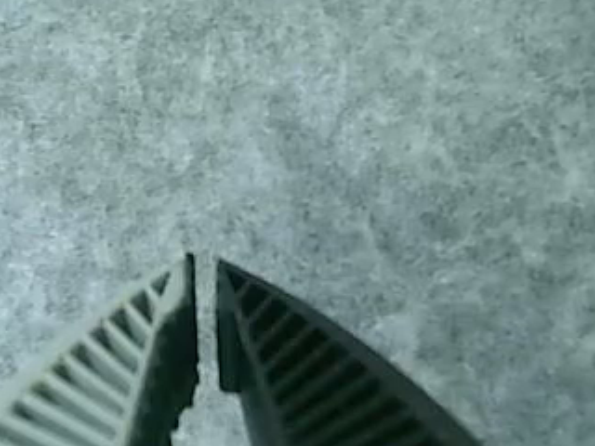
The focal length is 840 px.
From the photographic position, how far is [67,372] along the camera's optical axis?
0.351 ft

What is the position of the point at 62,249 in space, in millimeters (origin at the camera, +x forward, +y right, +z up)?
(188, -53, -6)

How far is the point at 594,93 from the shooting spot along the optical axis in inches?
7.31

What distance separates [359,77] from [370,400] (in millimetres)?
104

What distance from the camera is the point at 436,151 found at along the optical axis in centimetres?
18.6

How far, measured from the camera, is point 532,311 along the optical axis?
181 millimetres

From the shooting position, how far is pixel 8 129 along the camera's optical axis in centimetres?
19.7

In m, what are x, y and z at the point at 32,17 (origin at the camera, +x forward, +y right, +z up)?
(0.199, -0.064, 0.049)

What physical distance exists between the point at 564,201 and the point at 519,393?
42 millimetres

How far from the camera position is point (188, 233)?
188 millimetres

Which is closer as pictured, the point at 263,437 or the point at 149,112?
the point at 263,437

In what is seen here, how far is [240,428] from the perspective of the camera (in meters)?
0.178

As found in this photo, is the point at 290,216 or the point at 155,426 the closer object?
the point at 155,426

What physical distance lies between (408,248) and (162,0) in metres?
0.083

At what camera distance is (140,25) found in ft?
0.648

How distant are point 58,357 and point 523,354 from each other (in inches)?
4.21

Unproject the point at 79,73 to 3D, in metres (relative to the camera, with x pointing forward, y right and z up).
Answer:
(0.197, -0.052, 0.036)

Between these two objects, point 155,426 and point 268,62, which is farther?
point 268,62

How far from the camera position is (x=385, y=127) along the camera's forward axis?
0.617 ft

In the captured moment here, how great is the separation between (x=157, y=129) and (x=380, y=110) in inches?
2.01

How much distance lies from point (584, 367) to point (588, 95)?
5.9cm
